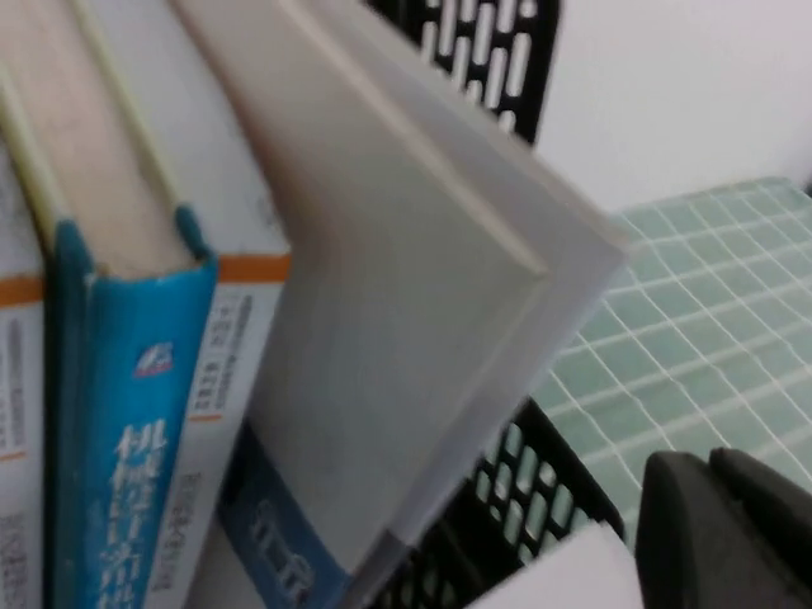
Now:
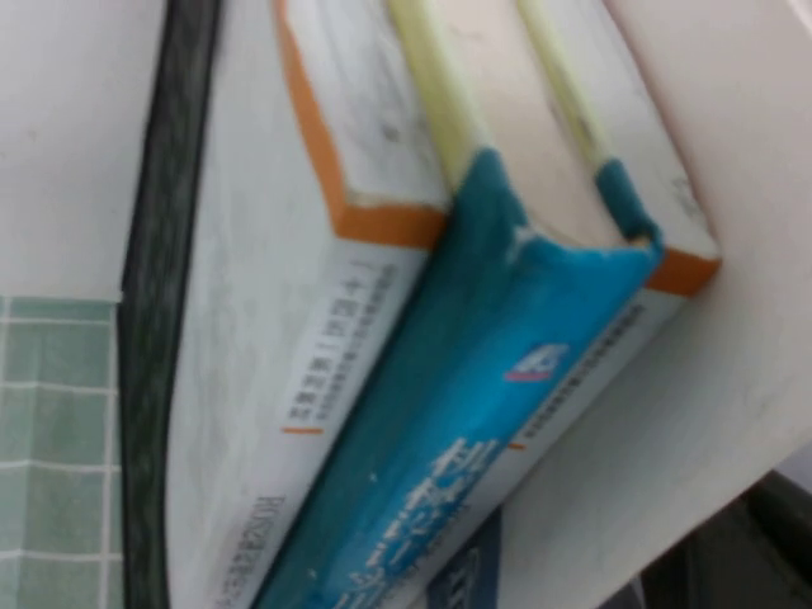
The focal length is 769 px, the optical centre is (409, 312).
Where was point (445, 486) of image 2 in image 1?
[139, 465]
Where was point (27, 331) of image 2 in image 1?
out of view
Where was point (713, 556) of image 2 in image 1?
on the gripper
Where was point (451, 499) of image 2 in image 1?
[154, 473]
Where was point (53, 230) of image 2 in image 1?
out of view
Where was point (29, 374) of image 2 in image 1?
out of view
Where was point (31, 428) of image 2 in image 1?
out of view
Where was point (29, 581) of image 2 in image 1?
out of view
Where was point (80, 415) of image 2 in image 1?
out of view
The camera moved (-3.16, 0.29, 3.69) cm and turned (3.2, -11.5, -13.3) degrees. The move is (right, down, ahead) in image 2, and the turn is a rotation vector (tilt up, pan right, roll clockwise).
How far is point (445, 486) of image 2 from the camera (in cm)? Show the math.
Same point in image 1: (139, 465)
Lens distortion: small
With the camera's turn undone = (139, 465) rotated by (-3.2, 11.5, 13.3) degrees = (269, 454)
Disparity in x = 269 - 445 = -176 px
Pixels from centre = 269 - 409 = -140 px
Depth = (focal length * move right - pixels from centre * move ahead) / disparity = (769 * (-3.16) - (-140) * 3.69) / (-176) = (-2430.04 - (-516.6)) / (-176) = -1913.44 / (-176) = 10.9 cm
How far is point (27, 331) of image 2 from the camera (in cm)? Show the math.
Same point in image 1: out of view, so can't triangulate
Depth by eye: about 40.5 cm
